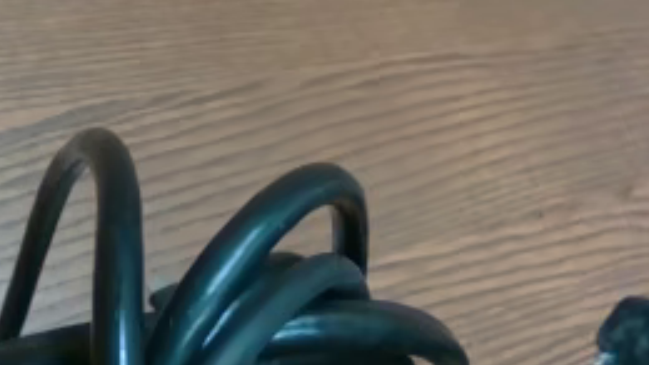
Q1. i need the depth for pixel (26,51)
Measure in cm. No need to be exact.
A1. 40 cm

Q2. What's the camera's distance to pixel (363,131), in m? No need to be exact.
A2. 0.50 m

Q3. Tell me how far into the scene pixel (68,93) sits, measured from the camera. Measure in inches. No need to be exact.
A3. 16 in

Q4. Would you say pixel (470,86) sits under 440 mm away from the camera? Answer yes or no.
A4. no

